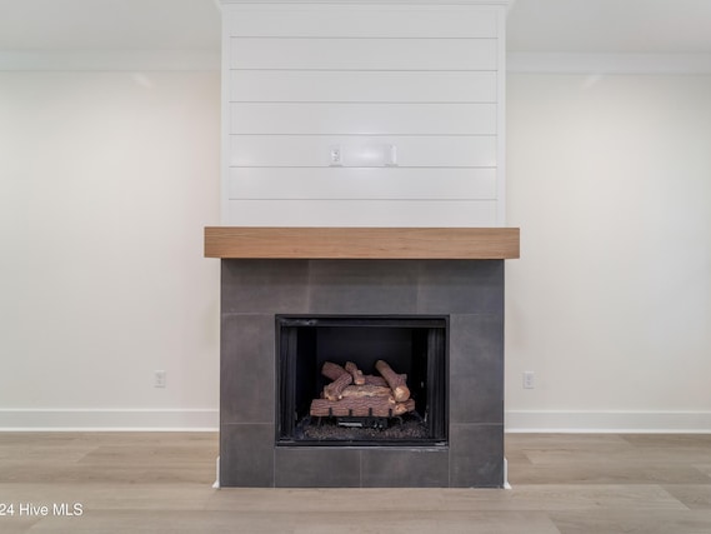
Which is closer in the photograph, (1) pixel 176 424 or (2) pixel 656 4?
(2) pixel 656 4

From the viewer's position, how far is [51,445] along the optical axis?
269cm

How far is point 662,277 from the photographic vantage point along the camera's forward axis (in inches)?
112

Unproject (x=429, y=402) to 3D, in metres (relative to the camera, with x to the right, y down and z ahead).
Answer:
(0.38, 0.69, 2.29)

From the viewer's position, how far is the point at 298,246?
2059mm

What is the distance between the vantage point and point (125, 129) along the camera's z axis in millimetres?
2962

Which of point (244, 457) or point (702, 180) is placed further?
point (702, 180)

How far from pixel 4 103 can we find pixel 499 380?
11.4 ft

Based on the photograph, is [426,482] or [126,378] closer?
[426,482]

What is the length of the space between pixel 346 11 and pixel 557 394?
2568 mm

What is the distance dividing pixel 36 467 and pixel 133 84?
7.57 ft

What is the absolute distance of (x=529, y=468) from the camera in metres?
2.33

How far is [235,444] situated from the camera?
219 centimetres

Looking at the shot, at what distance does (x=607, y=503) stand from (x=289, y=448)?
1471 mm

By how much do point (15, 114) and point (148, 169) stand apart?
3.04 feet

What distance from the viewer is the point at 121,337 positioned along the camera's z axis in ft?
9.70

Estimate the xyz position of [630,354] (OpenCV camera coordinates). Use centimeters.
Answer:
(178, 57, 285)

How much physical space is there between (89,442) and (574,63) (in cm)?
382

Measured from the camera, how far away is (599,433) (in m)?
2.81

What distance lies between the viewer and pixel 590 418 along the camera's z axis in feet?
9.33

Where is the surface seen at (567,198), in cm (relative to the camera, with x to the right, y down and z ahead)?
(138, -44, 287)
